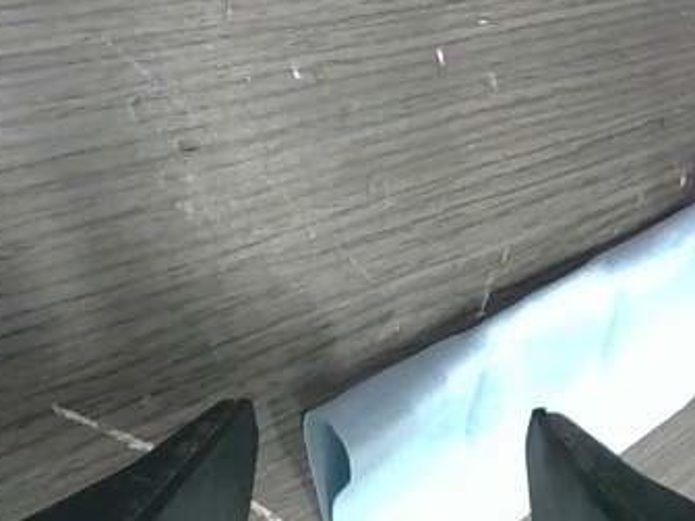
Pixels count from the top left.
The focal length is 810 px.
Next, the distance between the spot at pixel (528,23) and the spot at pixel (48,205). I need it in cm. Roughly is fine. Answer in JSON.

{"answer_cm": 11}

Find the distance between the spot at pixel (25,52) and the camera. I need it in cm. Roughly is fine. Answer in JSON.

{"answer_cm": 13}

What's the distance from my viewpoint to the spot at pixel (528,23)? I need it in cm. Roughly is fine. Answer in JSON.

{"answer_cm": 18}

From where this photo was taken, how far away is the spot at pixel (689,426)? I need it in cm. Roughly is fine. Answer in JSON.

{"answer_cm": 25}

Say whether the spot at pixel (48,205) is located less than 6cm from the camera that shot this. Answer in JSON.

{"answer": false}

